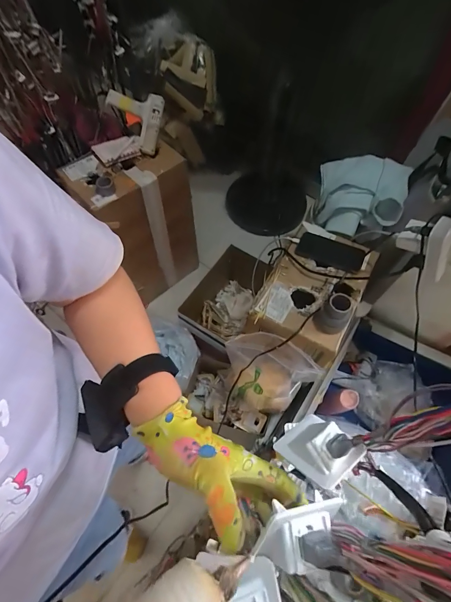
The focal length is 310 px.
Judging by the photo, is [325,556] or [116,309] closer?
[325,556]

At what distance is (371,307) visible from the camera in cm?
97.7

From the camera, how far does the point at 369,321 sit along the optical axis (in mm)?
1006

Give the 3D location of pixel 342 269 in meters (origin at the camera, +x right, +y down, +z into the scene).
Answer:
(0.287, -0.076, 0.764)

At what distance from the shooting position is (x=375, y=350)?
3.636ft

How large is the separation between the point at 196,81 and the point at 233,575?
1803 mm

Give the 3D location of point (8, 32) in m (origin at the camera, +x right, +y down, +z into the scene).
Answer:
(-0.565, -0.697, 0.810)

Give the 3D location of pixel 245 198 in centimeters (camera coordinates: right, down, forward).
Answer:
(10.0, -52.0, 158.5)

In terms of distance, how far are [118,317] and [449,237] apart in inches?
23.64

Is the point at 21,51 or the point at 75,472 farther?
the point at 21,51

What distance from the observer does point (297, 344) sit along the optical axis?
70.7cm

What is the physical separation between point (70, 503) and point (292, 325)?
1.661 feet

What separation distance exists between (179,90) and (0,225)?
164.3 centimetres

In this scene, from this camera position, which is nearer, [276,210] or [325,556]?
[325,556]

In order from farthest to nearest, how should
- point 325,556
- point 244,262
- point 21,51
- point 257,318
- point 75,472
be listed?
point 244,262
point 21,51
point 257,318
point 75,472
point 325,556

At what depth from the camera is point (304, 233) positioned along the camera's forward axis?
82.6cm

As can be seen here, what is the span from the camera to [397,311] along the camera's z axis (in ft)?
3.10

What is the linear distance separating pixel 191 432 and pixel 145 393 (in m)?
0.06

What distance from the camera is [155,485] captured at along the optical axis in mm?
1046

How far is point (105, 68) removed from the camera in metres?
1.08

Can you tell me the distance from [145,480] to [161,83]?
5.537ft

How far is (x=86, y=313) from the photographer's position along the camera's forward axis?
0.32m

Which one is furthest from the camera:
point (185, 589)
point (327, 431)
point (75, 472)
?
point (75, 472)
